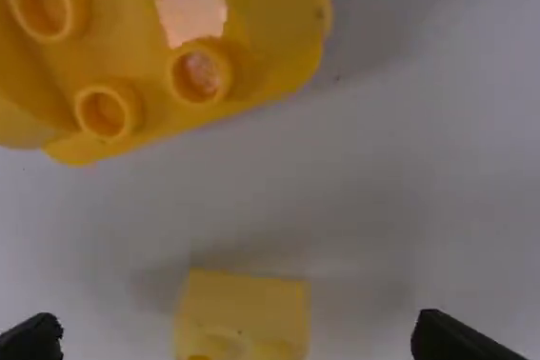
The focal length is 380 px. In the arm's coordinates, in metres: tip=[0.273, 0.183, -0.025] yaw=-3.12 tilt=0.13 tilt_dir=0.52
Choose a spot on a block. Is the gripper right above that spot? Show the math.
Block: at (243, 338)
Going straight down, the gripper lands at: (239, 332)
Gap right in the picture ~ 0.002 m
Gap up in the picture ~ 0.008 m
Picture right, in the arm's axes = (cos(yaw), sin(yaw)) = (cos(-3.12), sin(-3.12)) = (-1.000, -0.022)
Picture up, in the arm's axes = (-sin(yaw), cos(yaw)) = (0.022, -1.000)
Move = gap right * picture right + gap up * picture up = 0.002 * (-1.000, -0.022) + 0.008 * (0.022, -1.000) = (-0.002, -0.008) m
New position = tip + move = (0.273, 0.183) + (-0.002, -0.008) = (0.271, 0.175) m
Length of the move = sqrt((-0.002)**2 + (-0.008)**2) = 0.008 m
Lined up (within 0.02 m)? 0.008 < 0.02, so yes
